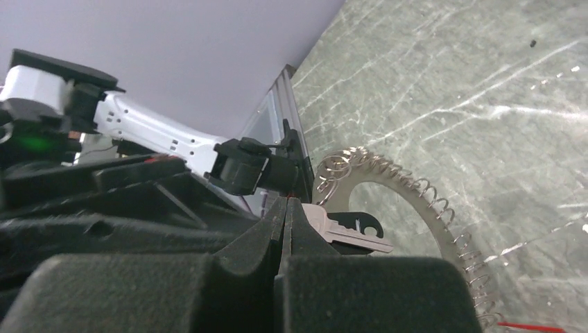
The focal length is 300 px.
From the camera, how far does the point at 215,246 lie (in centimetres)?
13.8

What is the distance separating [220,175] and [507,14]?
0.401m

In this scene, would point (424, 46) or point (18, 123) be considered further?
point (424, 46)

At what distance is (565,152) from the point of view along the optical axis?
0.765 feet

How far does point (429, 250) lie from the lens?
1.004 feet

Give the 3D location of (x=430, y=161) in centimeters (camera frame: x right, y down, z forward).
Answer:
(14.4, -0.3, 33.1)

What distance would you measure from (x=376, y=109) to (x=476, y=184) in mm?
180

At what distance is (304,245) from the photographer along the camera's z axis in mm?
84

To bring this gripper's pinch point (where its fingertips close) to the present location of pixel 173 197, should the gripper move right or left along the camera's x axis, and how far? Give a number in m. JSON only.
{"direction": "left", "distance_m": 0.064}

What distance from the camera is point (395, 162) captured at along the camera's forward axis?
371 millimetres

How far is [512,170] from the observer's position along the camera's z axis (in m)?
0.262

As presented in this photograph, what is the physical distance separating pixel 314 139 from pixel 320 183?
343 mm

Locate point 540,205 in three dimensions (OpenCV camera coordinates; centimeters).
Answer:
(19.3, 3.2, 23.8)

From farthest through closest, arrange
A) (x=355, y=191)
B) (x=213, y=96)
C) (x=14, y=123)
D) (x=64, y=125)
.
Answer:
(x=213, y=96) → (x=355, y=191) → (x=64, y=125) → (x=14, y=123)

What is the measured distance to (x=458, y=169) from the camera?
301 millimetres

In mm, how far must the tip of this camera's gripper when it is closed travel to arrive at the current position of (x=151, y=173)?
83

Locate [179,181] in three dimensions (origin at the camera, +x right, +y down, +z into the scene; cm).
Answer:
(-7.2, 1.0, 18.2)

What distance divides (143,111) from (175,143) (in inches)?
2.83

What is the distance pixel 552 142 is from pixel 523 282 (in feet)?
0.377

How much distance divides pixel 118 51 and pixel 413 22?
1.856 ft

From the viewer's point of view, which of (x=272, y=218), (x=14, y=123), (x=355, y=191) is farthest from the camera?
(x=355, y=191)

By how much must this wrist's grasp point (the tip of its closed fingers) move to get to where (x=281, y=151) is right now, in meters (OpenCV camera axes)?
(-0.028, -0.045, 0.439)

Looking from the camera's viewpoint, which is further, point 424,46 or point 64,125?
point 424,46

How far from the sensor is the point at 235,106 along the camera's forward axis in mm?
768

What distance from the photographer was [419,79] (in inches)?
14.62

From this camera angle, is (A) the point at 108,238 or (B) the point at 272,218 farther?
(A) the point at 108,238

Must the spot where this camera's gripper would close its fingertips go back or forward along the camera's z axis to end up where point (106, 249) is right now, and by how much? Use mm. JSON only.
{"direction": "back", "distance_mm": 18}
